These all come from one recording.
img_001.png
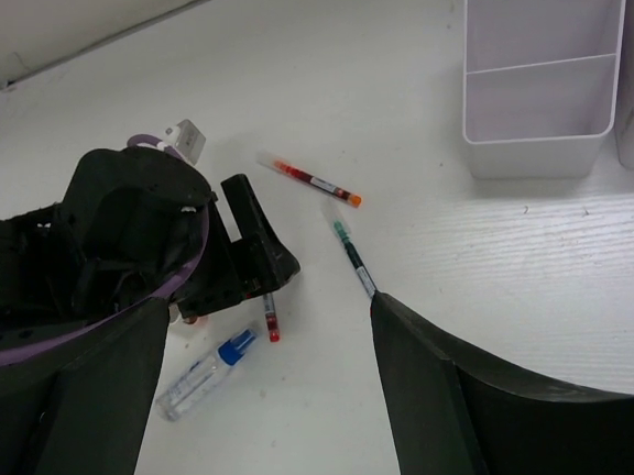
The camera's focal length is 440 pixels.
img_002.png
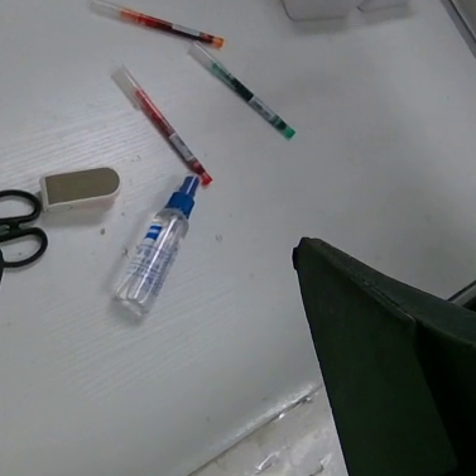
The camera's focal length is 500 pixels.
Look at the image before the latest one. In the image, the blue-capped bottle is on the left.
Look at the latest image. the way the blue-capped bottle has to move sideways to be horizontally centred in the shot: right.
